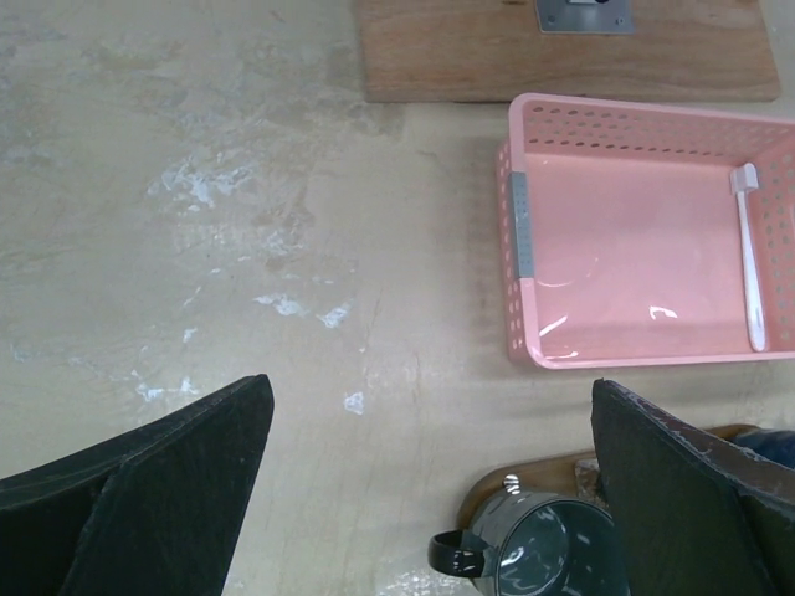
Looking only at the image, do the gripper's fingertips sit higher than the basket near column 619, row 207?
No.

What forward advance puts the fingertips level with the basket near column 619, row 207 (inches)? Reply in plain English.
Along the gripper's pointing direction, the basket near column 619, row 207 lies ahead of the fingertips by 12.7 in.

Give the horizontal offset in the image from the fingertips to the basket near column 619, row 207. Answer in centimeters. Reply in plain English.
The side offset from the fingertips to the basket near column 619, row 207 works out to 16.0 cm to the right.

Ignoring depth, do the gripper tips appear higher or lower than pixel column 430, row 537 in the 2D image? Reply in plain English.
The gripper tips are higher in the 2D image.

